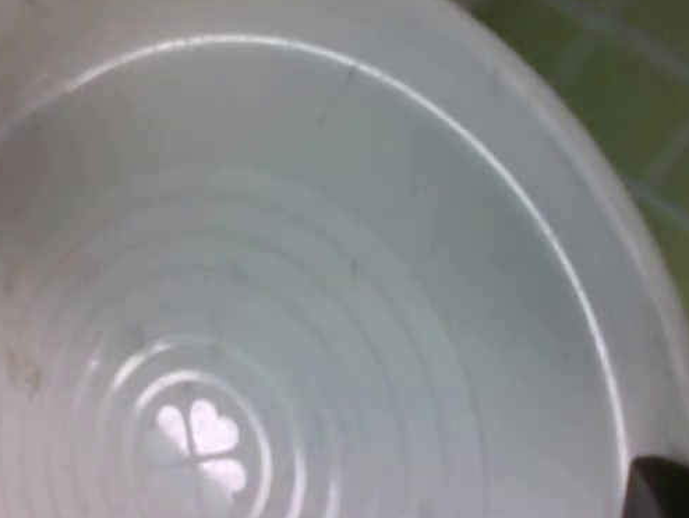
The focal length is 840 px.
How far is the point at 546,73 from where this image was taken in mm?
308

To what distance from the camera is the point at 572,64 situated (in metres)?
0.304

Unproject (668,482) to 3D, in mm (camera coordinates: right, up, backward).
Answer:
(40, -28, -104)

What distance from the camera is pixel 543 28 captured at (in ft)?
1.023

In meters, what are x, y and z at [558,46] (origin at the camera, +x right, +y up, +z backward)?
(0.077, 0.076, -0.308)

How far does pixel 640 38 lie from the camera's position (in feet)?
0.967

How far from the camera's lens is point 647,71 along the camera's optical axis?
0.292 meters

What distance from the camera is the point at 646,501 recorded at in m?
0.105

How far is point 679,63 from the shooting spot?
28.8 cm

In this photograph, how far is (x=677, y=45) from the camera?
0.948ft

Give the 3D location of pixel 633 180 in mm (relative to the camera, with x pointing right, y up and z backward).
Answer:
(98, 26, -288)

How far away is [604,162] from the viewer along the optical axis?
290 mm
